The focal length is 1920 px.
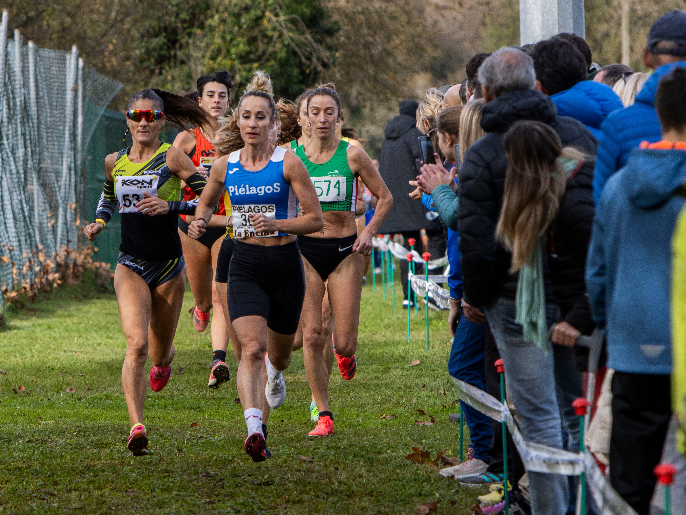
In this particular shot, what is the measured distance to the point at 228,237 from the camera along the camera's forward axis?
40.1ft

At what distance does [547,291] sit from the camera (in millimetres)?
7787

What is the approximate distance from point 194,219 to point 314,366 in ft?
4.37

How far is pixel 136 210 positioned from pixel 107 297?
2077 centimetres

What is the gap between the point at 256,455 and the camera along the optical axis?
410 inches

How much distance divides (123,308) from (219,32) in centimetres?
3594

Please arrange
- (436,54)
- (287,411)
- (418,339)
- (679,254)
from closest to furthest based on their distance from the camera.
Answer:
(679,254) → (287,411) → (418,339) → (436,54)

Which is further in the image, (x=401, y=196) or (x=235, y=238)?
(x=401, y=196)

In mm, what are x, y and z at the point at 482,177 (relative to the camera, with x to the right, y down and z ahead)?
(561, -319, 7694)

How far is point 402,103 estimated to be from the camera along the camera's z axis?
87.9 feet

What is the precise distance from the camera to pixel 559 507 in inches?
304

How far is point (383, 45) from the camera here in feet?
180

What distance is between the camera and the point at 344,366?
1492 centimetres

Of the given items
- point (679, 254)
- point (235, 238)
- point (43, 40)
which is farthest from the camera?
point (43, 40)

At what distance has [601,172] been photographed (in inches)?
282

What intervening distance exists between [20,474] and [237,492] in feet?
4.59

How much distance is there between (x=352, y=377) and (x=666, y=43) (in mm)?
8984

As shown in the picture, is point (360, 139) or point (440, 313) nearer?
point (360, 139)

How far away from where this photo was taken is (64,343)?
865 inches

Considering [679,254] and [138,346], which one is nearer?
[679,254]

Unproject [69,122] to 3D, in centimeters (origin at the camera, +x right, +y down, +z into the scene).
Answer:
(-464, -229, 3248)

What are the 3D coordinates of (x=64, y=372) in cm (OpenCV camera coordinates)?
(-266, 110, 1833)

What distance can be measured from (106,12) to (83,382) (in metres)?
37.1
